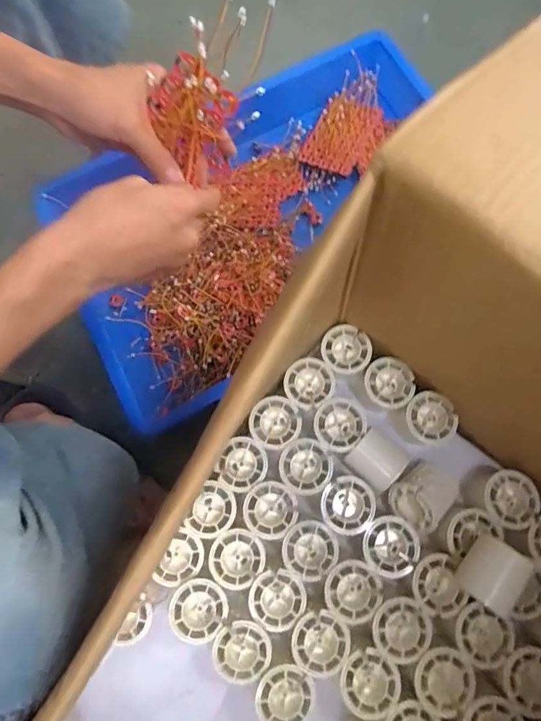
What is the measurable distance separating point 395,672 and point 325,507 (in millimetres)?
158

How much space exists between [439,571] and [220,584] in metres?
0.22

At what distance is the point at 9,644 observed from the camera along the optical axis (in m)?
0.23

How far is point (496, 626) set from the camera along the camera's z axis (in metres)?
0.44

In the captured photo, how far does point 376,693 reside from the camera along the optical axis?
0.44m

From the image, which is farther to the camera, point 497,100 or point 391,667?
point 391,667

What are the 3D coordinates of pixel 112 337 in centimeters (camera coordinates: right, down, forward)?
(-22.7, -3.6, 68.6)

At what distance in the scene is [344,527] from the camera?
18.45 inches

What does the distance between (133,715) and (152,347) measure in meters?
0.42

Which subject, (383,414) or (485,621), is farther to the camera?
(383,414)

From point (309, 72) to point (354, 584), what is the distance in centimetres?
74.4

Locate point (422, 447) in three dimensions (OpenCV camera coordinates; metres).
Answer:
(0.174, 0.097, 0.526)

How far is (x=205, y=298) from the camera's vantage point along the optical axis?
66.2 centimetres

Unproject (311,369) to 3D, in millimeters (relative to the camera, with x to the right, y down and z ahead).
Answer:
(47, 8, 509)

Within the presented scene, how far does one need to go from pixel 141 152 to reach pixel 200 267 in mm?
324

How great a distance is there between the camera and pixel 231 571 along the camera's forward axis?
0.48m

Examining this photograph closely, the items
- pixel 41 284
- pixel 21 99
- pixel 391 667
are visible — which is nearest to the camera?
pixel 41 284

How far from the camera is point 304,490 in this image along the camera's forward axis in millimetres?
479

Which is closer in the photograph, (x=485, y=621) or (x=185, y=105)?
(x=185, y=105)

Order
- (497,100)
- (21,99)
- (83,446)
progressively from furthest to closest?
(83,446) → (21,99) → (497,100)

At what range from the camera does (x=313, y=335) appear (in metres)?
0.52

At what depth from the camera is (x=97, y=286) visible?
32.3 cm
